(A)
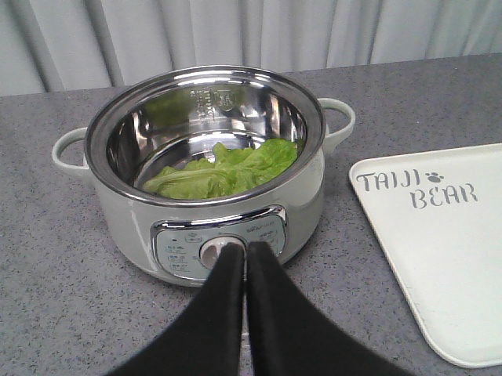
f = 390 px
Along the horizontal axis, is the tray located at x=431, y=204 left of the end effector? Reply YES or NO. NO.
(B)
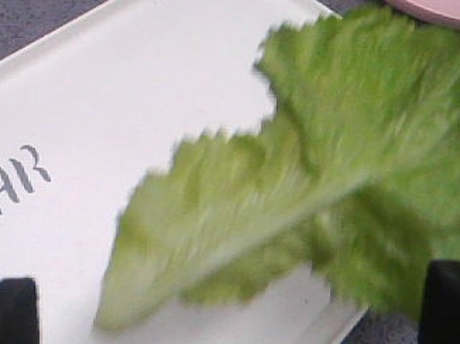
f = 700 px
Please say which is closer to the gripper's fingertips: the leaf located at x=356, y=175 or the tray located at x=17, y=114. The leaf.
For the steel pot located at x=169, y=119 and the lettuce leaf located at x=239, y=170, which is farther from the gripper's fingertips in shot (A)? The steel pot.
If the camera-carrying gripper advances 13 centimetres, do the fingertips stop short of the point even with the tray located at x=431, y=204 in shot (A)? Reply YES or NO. YES.
